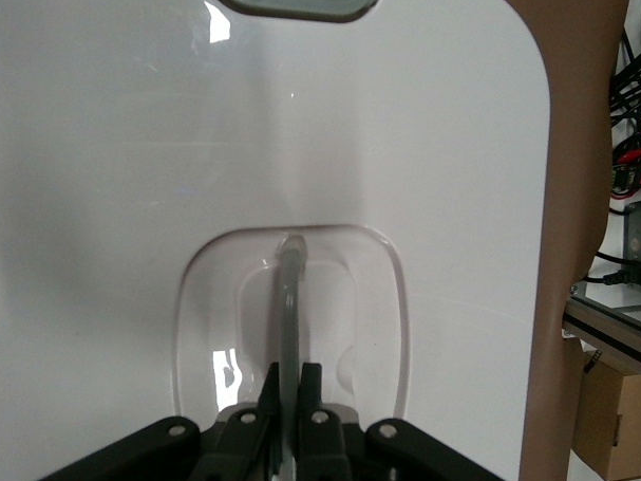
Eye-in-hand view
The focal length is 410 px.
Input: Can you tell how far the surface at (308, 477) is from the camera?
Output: The picture puts the surface at (308, 477) at a depth of 86 mm.
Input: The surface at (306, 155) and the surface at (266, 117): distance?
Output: Going straight from the surface at (306, 155) to the surface at (266, 117) covers 20 mm.
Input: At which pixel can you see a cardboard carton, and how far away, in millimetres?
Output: (613, 426), 545 mm
